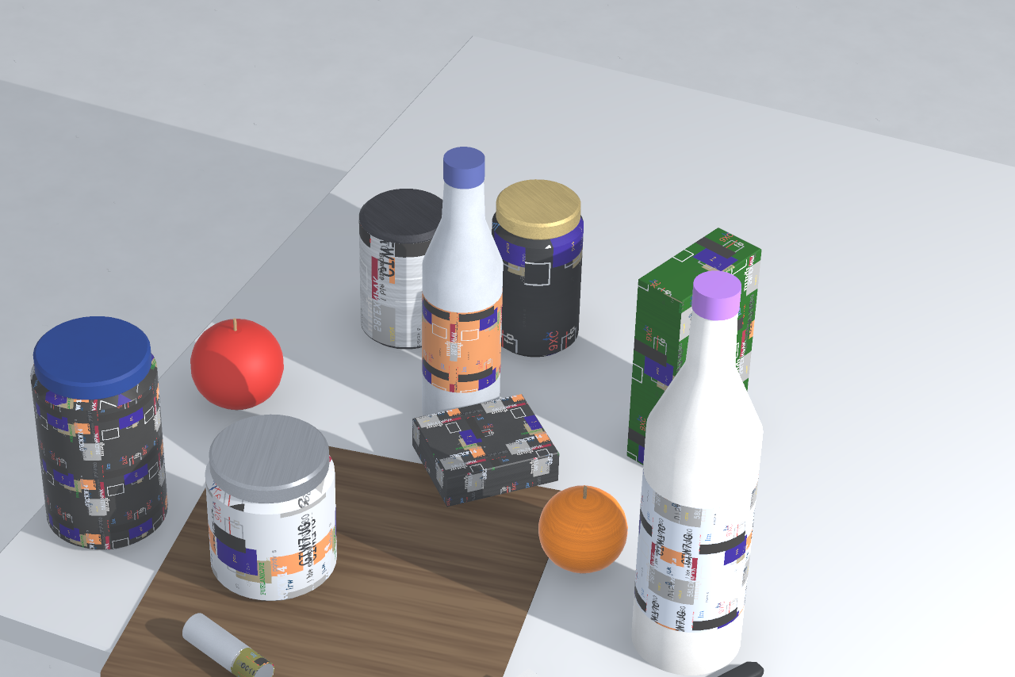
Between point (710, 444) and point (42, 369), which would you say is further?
point (42, 369)

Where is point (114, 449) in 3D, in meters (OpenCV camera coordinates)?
(-0.273, 0.077, 1.738)

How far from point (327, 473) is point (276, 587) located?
3.49 inches

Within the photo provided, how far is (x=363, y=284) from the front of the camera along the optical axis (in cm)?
197.9

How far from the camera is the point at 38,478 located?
2.866 meters

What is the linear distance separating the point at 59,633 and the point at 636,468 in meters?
0.448

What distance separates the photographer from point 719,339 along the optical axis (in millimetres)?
1566

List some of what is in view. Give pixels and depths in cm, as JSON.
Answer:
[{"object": "box", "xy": [484, 449], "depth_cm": 185.1}]

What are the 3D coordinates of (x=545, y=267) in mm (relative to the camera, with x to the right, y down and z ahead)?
(29, -55, 1933)

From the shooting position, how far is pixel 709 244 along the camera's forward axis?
6.010ft

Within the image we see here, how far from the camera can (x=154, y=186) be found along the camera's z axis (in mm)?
3355

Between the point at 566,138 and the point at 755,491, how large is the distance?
684 mm

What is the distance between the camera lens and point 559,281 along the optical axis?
76.62 inches

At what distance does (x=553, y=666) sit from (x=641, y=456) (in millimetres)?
228

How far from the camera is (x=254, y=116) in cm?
350.3

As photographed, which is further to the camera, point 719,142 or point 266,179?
point 266,179

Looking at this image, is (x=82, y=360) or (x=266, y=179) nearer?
(x=82, y=360)

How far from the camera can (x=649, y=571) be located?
1673 mm
